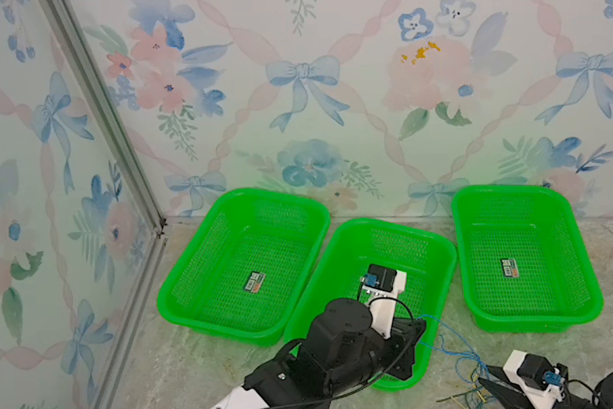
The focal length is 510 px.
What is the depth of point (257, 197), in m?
1.190
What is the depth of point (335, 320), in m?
0.562
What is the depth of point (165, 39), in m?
0.925
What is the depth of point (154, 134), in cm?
108.3
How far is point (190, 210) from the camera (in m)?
1.246
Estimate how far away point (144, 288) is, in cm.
113.8
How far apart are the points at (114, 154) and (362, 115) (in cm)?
53.6
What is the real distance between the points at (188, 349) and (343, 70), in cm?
62.6
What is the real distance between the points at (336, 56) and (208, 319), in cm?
58.1
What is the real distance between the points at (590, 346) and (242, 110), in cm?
85.3
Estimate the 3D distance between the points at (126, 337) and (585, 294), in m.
0.941
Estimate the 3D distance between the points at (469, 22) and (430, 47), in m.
0.080
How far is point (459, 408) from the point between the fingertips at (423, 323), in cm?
27.1
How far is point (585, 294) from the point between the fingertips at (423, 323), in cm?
42.7
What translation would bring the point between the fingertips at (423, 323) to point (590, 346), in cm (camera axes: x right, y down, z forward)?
36.2, 7.2, 26.5
